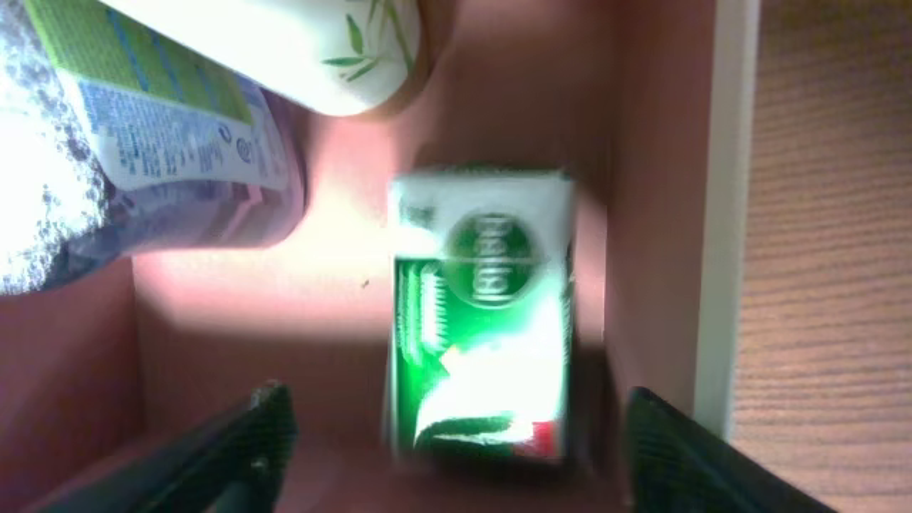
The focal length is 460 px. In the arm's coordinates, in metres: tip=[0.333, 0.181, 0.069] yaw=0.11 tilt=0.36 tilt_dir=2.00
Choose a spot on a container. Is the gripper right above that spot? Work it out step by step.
Container: pixel (590, 86)
Spot straight below the gripper: (469, 357)
Offset right in the image ~ 0.038 m
Offset up in the image ~ 0.087 m
Image right, in the arm's axes = (cos(yaw), sin(yaw)) = (cos(0.11), sin(0.11)) = (0.994, 0.110)
Image up, in the arm's axes = (-sin(yaw), cos(yaw)) = (-0.110, 0.994)
Move = offset right * image right + offset up * image up = 0.038 * (0.994, 0.110) + 0.087 * (-0.110, 0.994) = (0.028, 0.091) m
New position = tip + move = (0.333, 0.181) + (0.028, 0.091) = (0.361, 0.272) m
Length of the move = sqrt(0.028**2 + 0.091**2) = 0.095 m
Lined up (within 0.02 m)? 0.095 >= 0.02, so no
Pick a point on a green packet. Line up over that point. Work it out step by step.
Green packet: pixel (479, 218)
Spot straight below the gripper: (469, 357)
Offset right in the image ~ 0.003 m
Offset up in the image ~ 0.042 m
Image right, in the arm's axes = (cos(yaw), sin(yaw)) = (cos(0.11), sin(0.11)) = (0.994, 0.110)
Image up, in the arm's axes = (-sin(yaw), cos(yaw)) = (-0.110, 0.994)
Move = offset right * image right + offset up * image up = 0.003 * (0.994, 0.110) + 0.042 * (-0.110, 0.994) = (-0.002, 0.042) m
New position = tip + move = (0.333, 0.181) + (-0.002, 0.042) = (0.331, 0.223) m
Length of the move = sqrt((-0.002)**2 + 0.042**2) = 0.042 m
Lined up to begin with (within 0.02 m)? 0.042 >= 0.02, so no
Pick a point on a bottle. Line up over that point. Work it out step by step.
Bottle: pixel (331, 52)
Spot straight below the gripper: (469, 357)
Offset right in the image ~ -0.026 m
Offset up in the image ~ 0.076 m
Image right, in the arm's axes = (cos(yaw), sin(yaw)) = (cos(0.11), sin(0.11)) = (0.994, 0.110)
Image up, in the arm's axes = (-sin(yaw), cos(yaw)) = (-0.110, 0.994)
Move = offset right * image right + offset up * image up = -0.026 * (0.994, 0.110) + 0.076 * (-0.110, 0.994) = (-0.034, 0.073) m
New position = tip + move = (0.333, 0.181) + (-0.034, 0.073) = (0.299, 0.254) m
Length of the move = sqrt((-0.034)**2 + 0.073**2) = 0.081 m
Lined up to begin with (within 0.02 m)? 0.081 >= 0.02, so no
